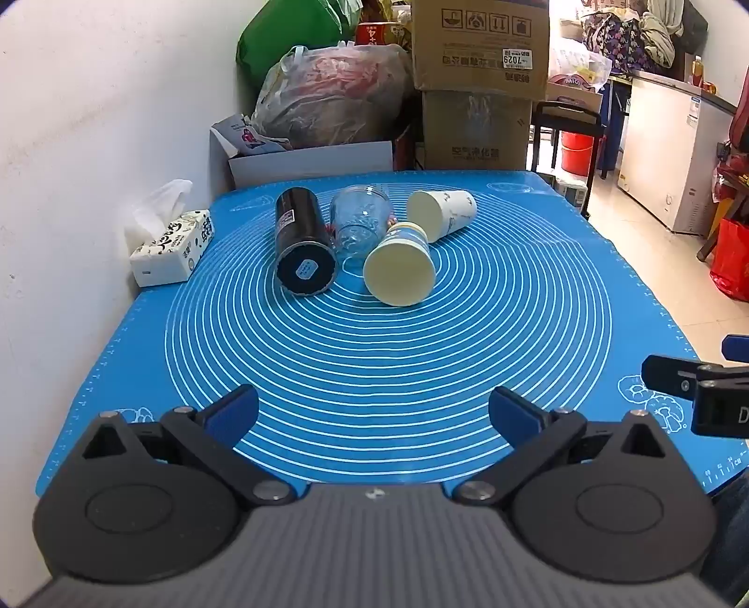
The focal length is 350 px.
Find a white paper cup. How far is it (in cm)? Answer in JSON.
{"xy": [440, 214], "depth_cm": 41.3}
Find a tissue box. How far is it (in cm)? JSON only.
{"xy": [165, 260], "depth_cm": 40.1}
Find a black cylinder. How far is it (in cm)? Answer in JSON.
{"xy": [305, 258], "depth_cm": 35.6}
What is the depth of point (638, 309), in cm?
32.4
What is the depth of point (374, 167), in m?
0.680
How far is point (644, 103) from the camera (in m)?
1.365
